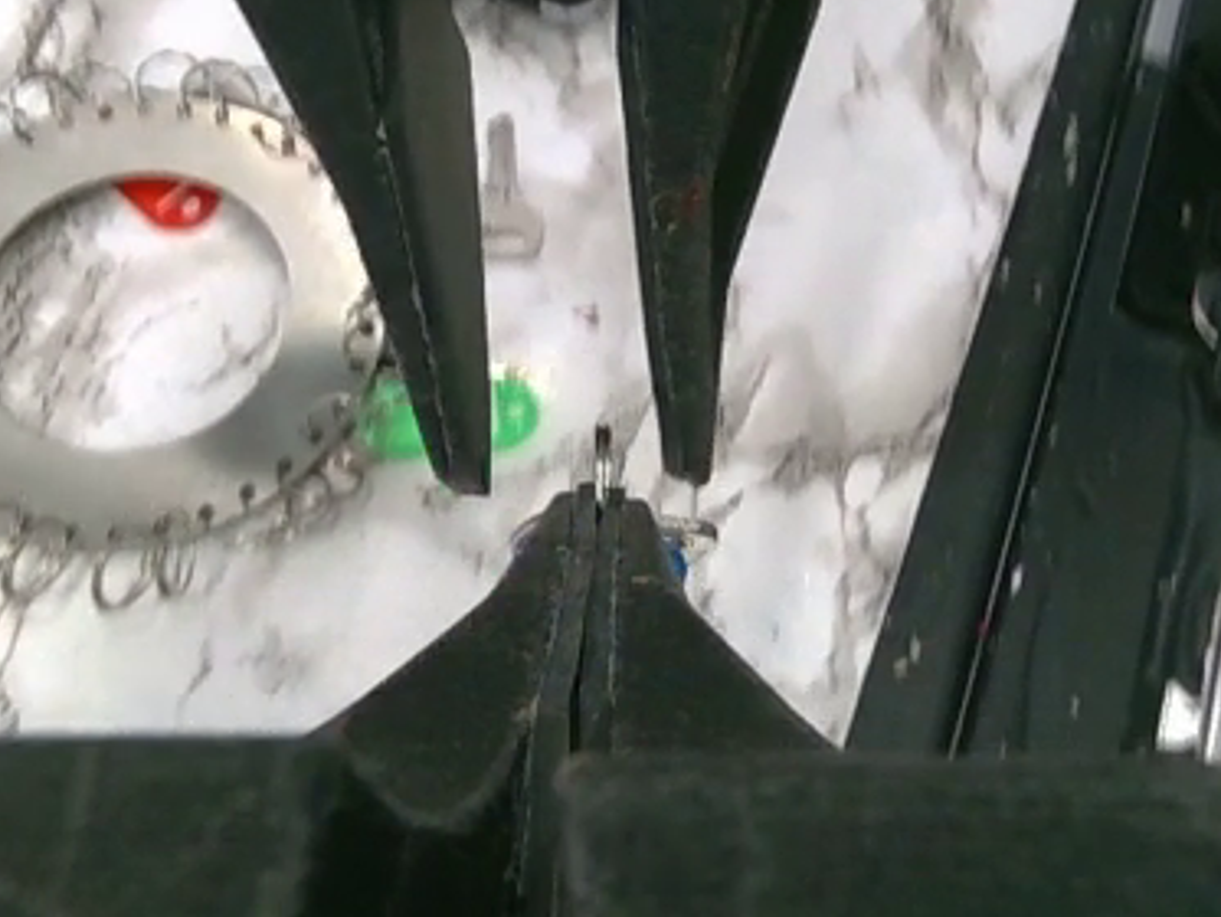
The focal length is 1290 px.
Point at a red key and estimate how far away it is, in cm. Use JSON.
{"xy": [171, 204], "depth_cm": 37.6}
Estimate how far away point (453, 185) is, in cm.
16.9
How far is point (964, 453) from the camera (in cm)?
37.3
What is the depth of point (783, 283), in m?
0.39
